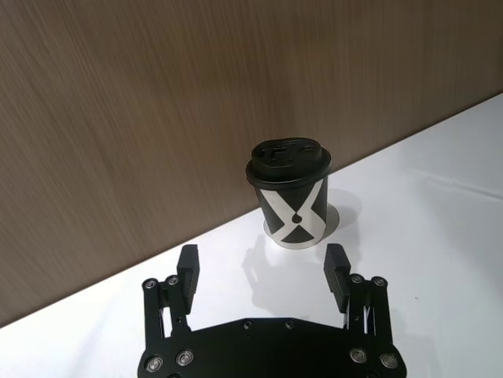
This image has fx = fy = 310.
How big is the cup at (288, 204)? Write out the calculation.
True size ≈ 12.1 cm
Edge pixels: (288, 138), (288, 248)
Size in the image = 248 - 138 = 110 px
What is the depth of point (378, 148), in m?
0.508
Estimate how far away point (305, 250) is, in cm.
34.1
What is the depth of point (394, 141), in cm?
51.9
